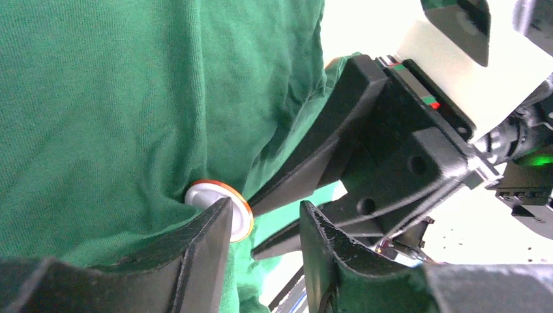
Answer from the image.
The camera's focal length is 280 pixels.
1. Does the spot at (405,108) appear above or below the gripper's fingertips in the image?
above
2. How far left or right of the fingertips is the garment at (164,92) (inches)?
left: 1.8 inches
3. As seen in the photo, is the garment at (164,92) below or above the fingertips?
above
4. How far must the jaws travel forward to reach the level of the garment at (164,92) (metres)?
around 0.024 metres
